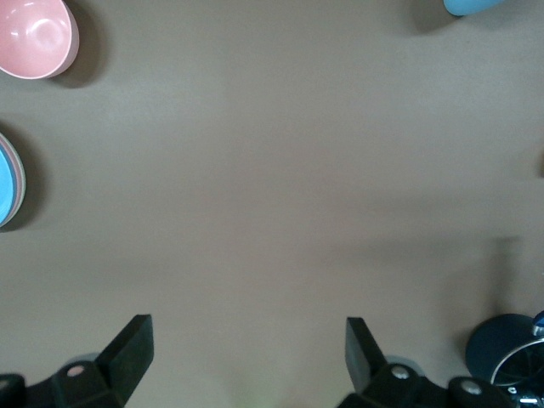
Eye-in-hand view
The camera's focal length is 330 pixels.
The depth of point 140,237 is 57.2cm.
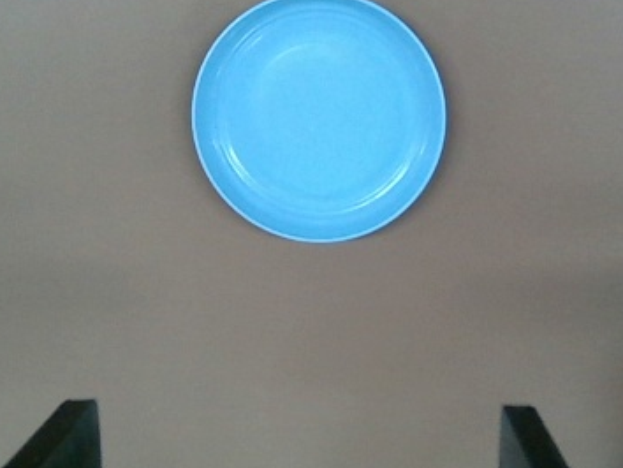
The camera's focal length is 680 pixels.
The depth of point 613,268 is 56.6cm.
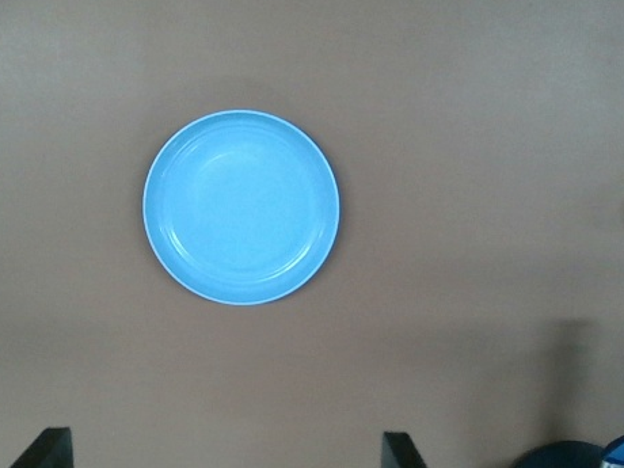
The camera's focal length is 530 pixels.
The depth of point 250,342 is 57.8cm.
